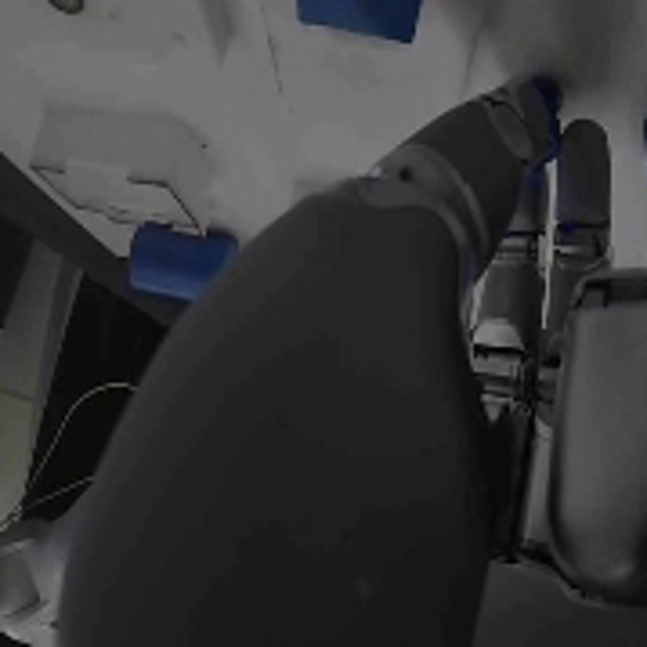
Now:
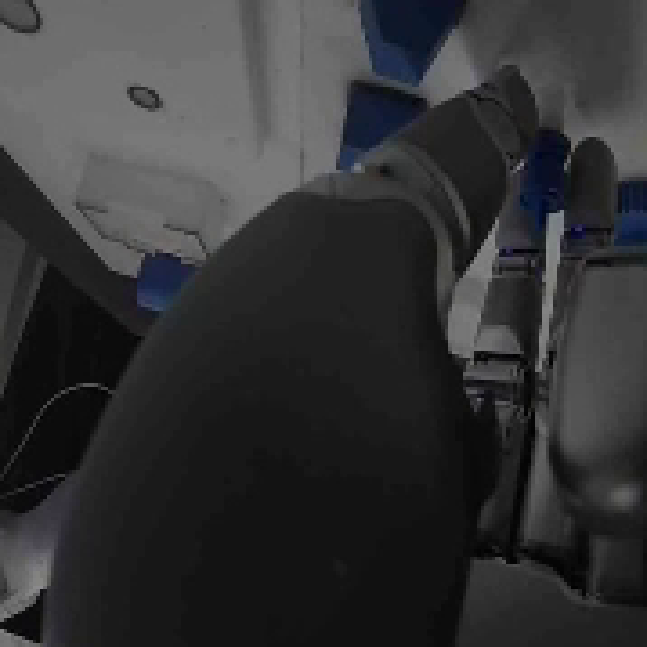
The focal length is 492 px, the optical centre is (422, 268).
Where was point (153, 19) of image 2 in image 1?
out of view
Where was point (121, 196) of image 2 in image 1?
[79, 150]
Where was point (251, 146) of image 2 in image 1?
[207, 47]
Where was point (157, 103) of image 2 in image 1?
[79, 0]
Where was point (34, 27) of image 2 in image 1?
out of view
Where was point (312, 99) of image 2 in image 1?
out of view
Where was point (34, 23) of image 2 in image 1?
out of view
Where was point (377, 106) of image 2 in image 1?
out of view
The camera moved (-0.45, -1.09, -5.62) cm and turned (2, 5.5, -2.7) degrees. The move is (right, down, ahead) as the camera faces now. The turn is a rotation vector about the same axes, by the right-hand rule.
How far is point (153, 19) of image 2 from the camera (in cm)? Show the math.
Same point in image 1: out of view, so can't triangulate
Depth by eye: about 11.7 cm
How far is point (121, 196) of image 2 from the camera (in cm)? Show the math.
Same point in image 1: (79, 150)
Lens distortion: too large to triangulate
Depth by eye: about 20.7 cm
